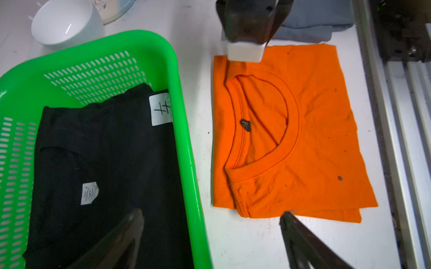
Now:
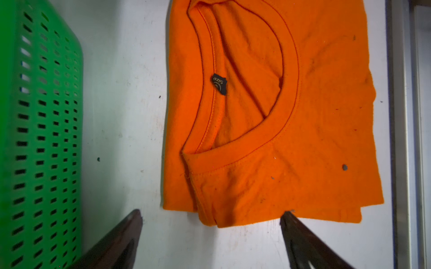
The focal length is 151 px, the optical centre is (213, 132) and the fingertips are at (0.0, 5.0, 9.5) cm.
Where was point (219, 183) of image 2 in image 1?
[249, 188]
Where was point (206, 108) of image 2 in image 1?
[238, 140]
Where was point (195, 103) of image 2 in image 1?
[231, 137]
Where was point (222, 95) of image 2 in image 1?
[248, 132]
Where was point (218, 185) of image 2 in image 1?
[249, 190]
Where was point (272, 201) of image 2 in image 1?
[287, 202]
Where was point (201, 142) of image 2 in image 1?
[236, 162]
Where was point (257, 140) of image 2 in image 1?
[273, 159]
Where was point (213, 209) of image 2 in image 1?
[247, 205]
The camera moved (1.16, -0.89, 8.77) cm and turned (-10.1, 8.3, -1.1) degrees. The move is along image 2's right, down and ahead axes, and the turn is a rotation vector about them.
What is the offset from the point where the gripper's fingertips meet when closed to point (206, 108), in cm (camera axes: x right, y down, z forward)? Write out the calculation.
In image 1: (238, 140)
Lens distortion: small
With the camera's turn undone = (238, 140) rotated by (10.1, -8.3, 1.1) degrees = (216, 114)
Parallax in x = 216 - 206 = 10 px
Pixels from centre = 216 - 213 = 3 px
Depth = (focal length * move right - pixels from centre * move ahead) / parallax = (151 * 1.16 - 3 * 8.77) / 10 = (175.16 - 26.31) / 10 = 148.85 / 10 = 14.9 cm
Right of the camera: about -0.7 cm
Down from the camera: about -2.2 cm
From the fingertips = (right, down, depth) - fingertips = (-0.7, -2.2, 14.9) - (0.0, 5.0, 9.5) = (-0.7, -7.2, 5.4) cm
Between the fingers? no
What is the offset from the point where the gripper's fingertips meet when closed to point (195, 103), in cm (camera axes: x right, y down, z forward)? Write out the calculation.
In image 1: (231, 137)
Lens distortion: small
With the camera's turn undone = (231, 137) rotated by (10.1, -8.3, 1.1) degrees = (209, 110)
Parallax in x = 209 - 195 = 14 px
Pixels from centre = 209 - 213 = -4 px
Depth = (focal length * move right - pixels from centre * move ahead) / parallax = (151 * 1.16 - (-4) * 8.77) / 14 = (175.16 - (-35.08)) / 14 = 210.24 / 14 = 15.0 cm
Right of the camera: about -1.8 cm
Down from the camera: about -2.6 cm
From the fingertips = (right, down, depth) - fingertips = (-1.8, -2.6, 15.0) - (0.0, 5.0, 9.5) = (-1.8, -7.6, 5.5) cm
Between the fingers? no
